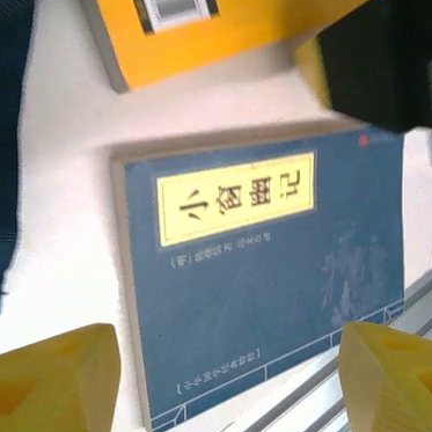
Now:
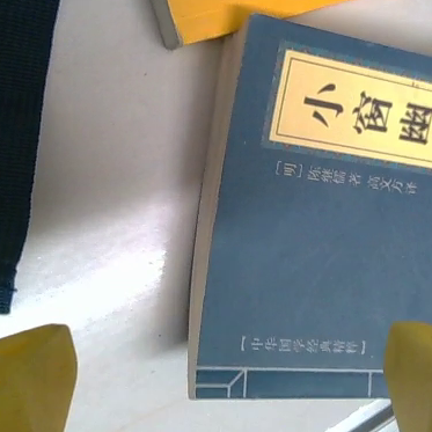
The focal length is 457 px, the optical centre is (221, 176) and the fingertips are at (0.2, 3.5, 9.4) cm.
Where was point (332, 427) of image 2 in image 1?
[255, 408]
